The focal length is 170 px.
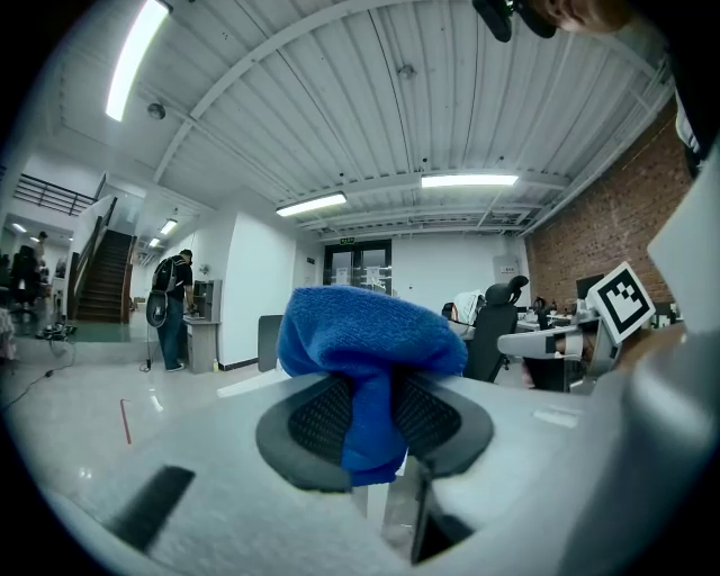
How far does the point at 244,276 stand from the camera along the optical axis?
2341 millimetres

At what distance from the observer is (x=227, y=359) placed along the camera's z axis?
2.001 m

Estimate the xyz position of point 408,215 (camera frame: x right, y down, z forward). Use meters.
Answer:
(0.800, -1.281, 2.975)

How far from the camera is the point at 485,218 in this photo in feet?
9.812

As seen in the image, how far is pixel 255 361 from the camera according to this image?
8.046 feet

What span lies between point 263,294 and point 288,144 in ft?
7.546

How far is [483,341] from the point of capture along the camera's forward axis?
856mm

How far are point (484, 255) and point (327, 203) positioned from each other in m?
3.421

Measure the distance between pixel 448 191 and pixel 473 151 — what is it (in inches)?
35.37

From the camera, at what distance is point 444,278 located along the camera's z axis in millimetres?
3603

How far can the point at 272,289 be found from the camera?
2.877 metres

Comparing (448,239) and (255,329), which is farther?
(448,239)

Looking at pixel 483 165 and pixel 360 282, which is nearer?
pixel 483 165

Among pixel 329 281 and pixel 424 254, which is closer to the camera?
pixel 424 254

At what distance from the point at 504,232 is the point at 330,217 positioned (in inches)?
155.32

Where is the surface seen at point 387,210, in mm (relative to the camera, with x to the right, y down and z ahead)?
(403, -1358, 2979)

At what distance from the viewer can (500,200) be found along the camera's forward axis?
7.741ft
